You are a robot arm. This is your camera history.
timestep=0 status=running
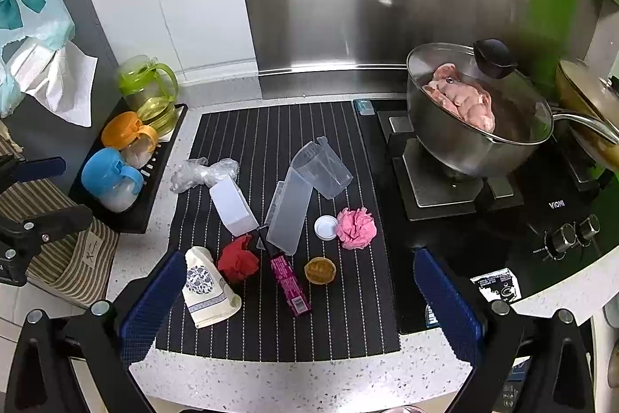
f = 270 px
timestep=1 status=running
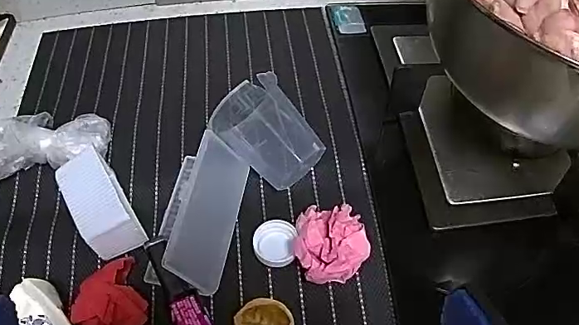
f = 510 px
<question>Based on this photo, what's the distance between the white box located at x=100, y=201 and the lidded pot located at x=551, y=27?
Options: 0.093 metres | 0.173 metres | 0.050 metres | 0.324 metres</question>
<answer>0.324 metres</answer>
